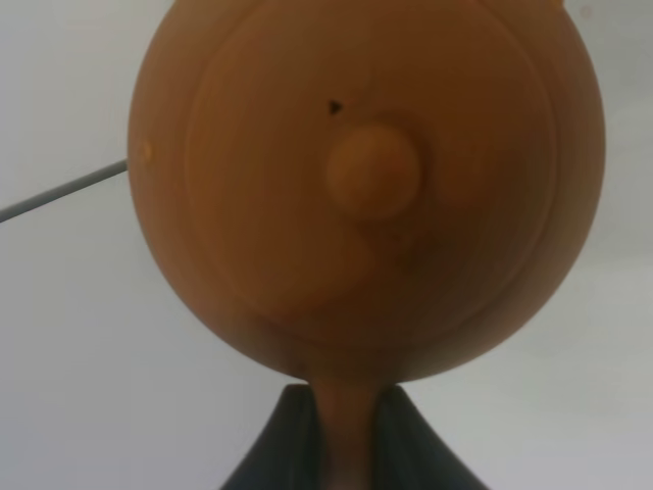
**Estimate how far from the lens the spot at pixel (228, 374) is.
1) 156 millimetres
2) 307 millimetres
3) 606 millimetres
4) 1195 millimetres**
2

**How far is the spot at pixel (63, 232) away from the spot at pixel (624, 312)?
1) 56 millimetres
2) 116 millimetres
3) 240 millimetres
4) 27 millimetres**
3

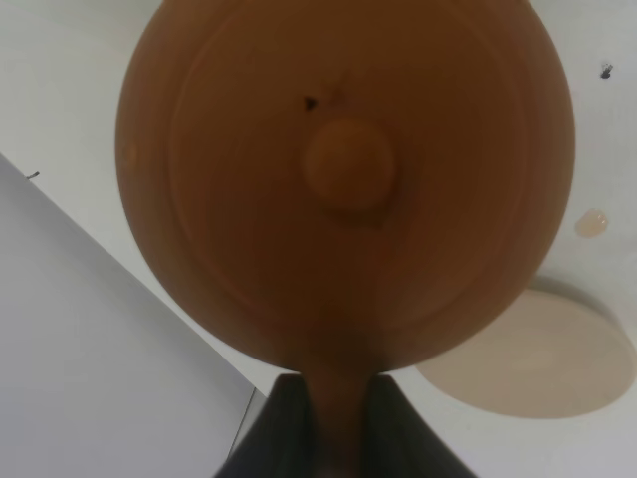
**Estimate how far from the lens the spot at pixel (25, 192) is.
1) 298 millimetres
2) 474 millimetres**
1

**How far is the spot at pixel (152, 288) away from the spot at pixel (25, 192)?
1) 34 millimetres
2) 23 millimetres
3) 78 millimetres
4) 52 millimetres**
3

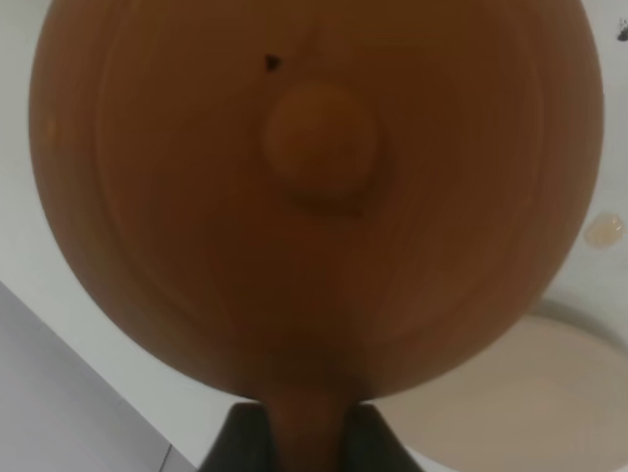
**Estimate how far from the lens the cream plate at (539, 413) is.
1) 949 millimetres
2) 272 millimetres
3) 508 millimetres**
2

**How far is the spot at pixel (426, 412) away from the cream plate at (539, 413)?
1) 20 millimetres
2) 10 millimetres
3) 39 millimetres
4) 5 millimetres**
3

